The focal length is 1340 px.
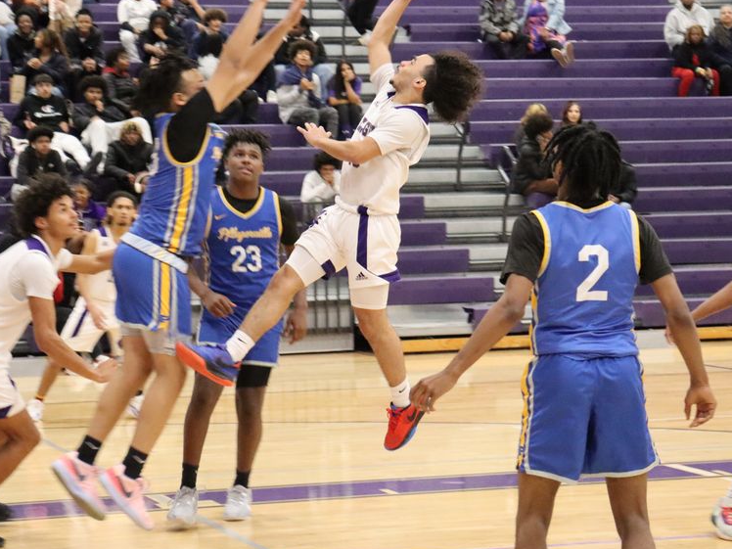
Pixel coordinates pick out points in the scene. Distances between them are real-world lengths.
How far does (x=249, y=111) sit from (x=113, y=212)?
5.35 metres

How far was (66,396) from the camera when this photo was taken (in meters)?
11.1

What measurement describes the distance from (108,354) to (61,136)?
9.46 ft

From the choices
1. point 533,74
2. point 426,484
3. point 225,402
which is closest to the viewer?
point 426,484

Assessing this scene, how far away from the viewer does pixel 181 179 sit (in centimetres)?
585

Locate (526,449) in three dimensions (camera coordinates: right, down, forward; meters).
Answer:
(0.48, 0.53, 4.07)

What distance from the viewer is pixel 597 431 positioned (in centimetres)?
405

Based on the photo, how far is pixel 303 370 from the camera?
12498 millimetres

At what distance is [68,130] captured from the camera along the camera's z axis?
555 inches

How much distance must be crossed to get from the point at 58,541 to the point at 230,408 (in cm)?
443

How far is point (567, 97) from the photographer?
1775cm

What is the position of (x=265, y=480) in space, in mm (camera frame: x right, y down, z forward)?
(-556, 1145, 7431)

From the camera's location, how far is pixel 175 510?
621 cm

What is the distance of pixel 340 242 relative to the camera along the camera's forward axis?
629 centimetres

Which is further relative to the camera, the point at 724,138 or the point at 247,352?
the point at 724,138

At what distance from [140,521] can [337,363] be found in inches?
291

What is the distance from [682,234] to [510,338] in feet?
10.1

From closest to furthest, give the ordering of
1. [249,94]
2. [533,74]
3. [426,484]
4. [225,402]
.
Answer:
[426,484] < [225,402] < [249,94] < [533,74]

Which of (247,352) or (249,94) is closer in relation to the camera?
(247,352)

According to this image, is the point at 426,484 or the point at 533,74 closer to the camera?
the point at 426,484

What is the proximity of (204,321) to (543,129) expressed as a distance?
837 cm

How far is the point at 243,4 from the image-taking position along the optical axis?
18.3m

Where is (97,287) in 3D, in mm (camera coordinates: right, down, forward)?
(-2028, 96, 10052)
